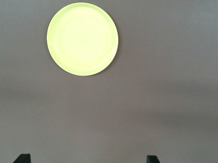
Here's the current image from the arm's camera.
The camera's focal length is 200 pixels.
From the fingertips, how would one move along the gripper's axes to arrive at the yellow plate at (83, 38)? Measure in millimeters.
39 millimeters to the left, 152 millimeters up, 371 millimeters forward
